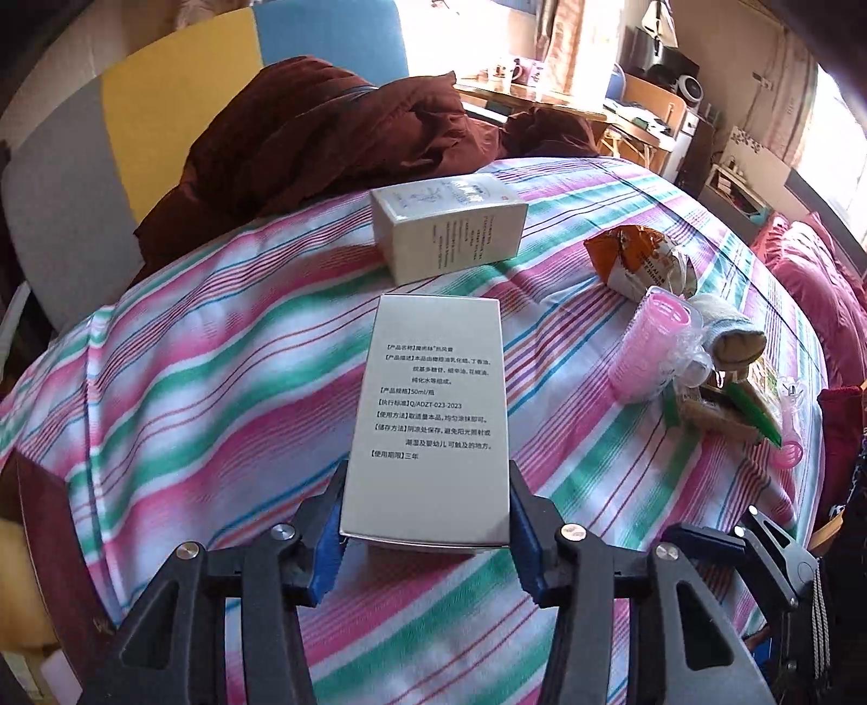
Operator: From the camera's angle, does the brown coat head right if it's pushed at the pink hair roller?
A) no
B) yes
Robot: B)
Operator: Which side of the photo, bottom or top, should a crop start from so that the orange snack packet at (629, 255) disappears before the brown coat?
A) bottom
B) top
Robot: A)
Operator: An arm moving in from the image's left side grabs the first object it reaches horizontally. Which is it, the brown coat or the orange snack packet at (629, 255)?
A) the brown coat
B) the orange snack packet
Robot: A)
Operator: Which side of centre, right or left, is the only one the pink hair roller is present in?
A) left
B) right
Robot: B)
